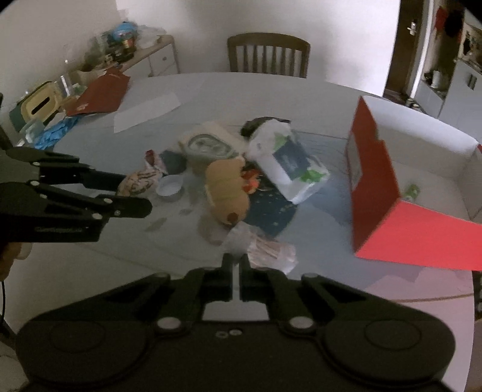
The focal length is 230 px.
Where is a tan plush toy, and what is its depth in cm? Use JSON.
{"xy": [228, 199], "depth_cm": 24.6}
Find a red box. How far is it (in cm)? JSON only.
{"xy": [397, 147], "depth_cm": 30.3}
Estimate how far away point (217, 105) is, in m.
0.46
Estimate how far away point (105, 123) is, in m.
0.48
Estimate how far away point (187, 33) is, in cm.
99.6
